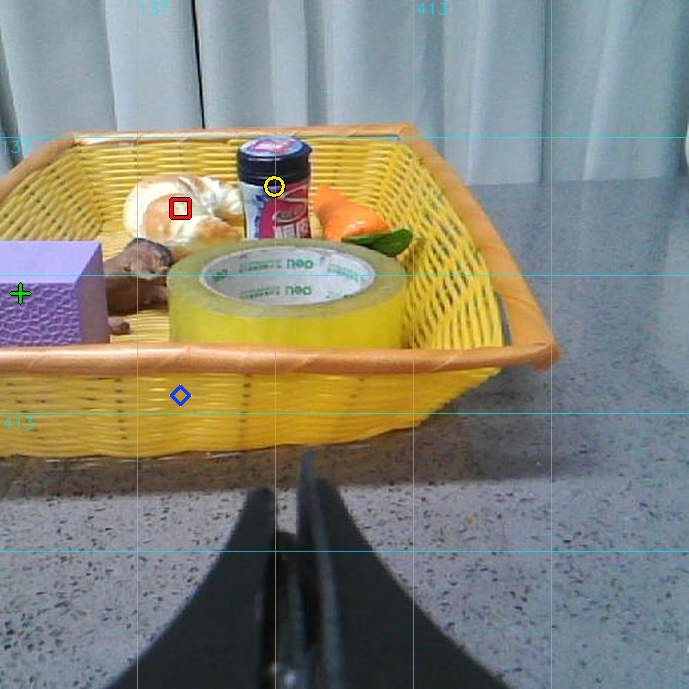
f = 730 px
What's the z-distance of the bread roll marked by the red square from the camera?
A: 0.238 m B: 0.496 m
B
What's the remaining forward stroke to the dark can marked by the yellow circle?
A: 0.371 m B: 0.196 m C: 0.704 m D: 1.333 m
A
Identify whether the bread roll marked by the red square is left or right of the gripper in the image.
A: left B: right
A
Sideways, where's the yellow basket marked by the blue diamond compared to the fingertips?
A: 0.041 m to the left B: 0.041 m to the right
A
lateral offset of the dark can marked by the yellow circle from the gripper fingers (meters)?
0.009 m to the left
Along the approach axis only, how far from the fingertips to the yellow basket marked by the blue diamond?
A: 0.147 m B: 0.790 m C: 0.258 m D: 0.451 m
A
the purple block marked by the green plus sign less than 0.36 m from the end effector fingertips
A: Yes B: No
A
